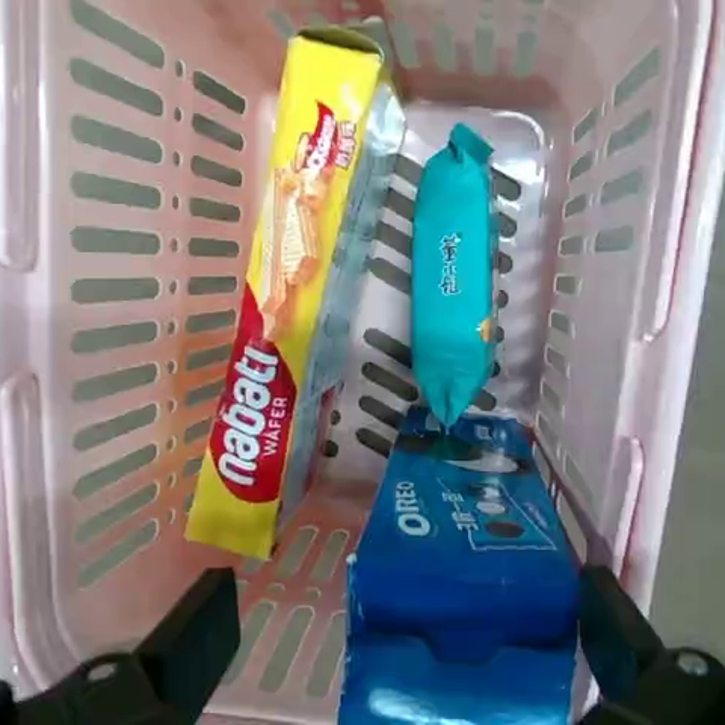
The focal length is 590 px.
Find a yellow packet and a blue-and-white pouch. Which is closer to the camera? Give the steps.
Yellow packet: pixel (295, 354), depth: about 21.6 cm
Blue-and-white pouch: pixel (467, 565), depth: about 14.6 cm
Compare the depths: 14.6 < 21.6
Closer to the camera: blue-and-white pouch
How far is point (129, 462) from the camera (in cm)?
22.4
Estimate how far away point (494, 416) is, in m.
0.31
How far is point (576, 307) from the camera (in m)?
0.23
